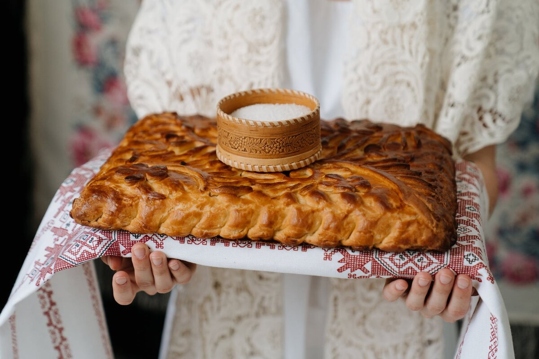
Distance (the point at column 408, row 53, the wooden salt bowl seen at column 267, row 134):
0.272 m
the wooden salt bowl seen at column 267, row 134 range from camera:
0.726 m
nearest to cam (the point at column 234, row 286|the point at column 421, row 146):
the point at column 421, row 146
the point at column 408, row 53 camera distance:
0.911 m
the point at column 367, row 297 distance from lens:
0.945 m
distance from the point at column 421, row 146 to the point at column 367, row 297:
0.229 m
